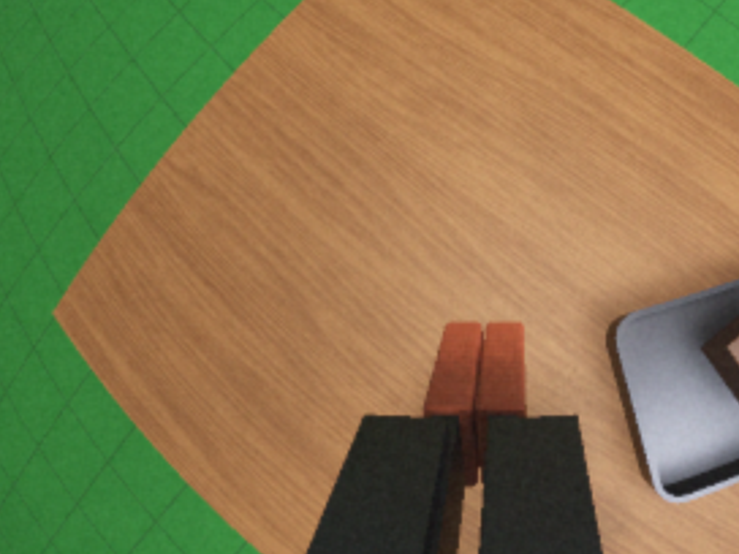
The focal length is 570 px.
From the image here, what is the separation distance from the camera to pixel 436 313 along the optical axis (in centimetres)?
27.9

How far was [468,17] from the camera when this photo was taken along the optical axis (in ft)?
0.969

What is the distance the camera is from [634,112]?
267mm

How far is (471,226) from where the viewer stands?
11.04 inches

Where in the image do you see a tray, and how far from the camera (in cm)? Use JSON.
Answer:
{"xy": [705, 405], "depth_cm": 23.9}

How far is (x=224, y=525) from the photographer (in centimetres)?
29.5

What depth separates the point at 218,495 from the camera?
296mm

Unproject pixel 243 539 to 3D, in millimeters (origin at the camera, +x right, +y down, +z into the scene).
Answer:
(-76, 143, 291)

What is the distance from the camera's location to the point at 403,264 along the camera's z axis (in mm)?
286

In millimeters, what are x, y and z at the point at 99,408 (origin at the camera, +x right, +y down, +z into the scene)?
(-167, 84, 321)

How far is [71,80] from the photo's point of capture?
0.361 m
